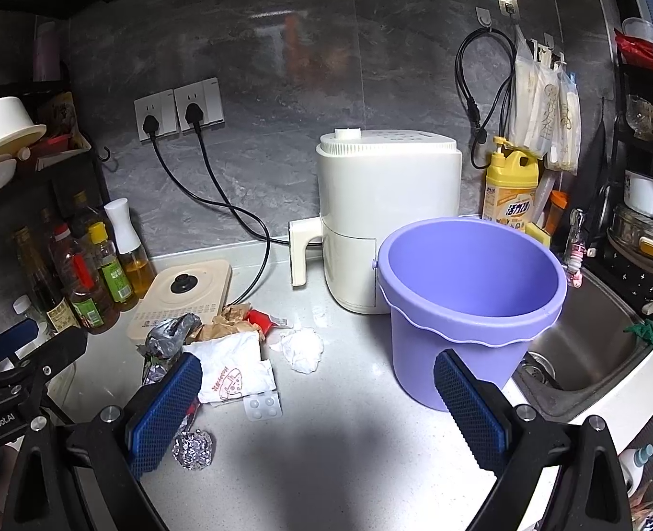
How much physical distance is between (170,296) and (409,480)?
1.577ft

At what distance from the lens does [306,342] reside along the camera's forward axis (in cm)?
38.4

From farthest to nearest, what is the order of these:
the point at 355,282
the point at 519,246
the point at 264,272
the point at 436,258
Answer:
the point at 264,272 > the point at 355,282 > the point at 436,258 > the point at 519,246

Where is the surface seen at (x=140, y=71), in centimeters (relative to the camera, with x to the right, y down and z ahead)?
(-34.8, -37.0, 38.5)

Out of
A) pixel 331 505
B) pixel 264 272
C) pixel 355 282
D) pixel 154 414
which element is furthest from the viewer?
pixel 264 272

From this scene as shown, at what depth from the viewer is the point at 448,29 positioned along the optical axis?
421mm

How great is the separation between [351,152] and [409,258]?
143 mm

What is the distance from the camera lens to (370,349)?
39.4 cm

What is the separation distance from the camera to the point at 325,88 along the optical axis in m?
0.472

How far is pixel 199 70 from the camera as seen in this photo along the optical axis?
41.4 centimetres

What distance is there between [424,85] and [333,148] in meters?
0.311

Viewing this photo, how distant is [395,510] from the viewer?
0.201 meters

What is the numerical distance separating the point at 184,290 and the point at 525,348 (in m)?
0.529

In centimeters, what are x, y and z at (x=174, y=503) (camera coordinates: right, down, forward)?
(-15.7, 24.9, 20.1)

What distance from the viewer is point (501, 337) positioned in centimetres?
18.5

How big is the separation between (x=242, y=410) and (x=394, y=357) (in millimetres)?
194

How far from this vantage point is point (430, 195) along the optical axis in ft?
1.157

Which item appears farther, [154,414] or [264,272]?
[264,272]

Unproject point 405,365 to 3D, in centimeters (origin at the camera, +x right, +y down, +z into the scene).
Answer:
(8.6, 10.8, 29.8)

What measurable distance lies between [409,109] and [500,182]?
243mm

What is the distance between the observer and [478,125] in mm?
508

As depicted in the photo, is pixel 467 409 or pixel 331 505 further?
pixel 331 505
